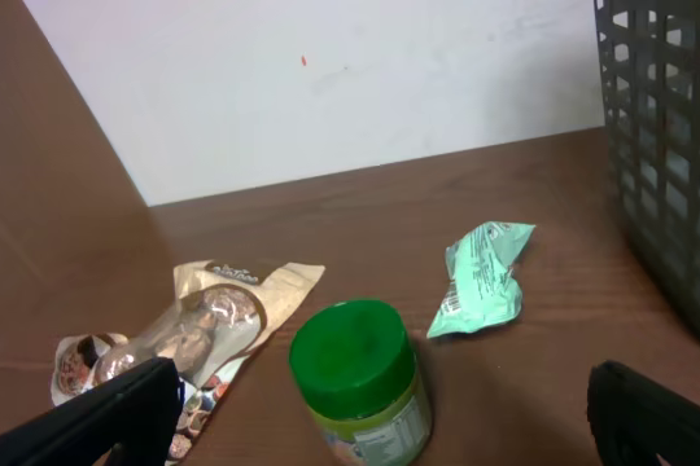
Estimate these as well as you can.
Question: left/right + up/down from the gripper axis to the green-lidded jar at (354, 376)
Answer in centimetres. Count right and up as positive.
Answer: -1.3, -8.3

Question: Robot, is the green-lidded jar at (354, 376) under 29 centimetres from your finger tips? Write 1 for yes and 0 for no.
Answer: 1

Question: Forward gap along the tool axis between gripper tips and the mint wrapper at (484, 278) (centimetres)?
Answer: 18.3

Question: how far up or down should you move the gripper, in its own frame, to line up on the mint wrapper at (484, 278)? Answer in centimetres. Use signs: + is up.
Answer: -8.8

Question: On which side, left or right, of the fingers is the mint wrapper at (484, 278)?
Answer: right

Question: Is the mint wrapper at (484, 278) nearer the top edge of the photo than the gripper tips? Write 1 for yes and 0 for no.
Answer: 1

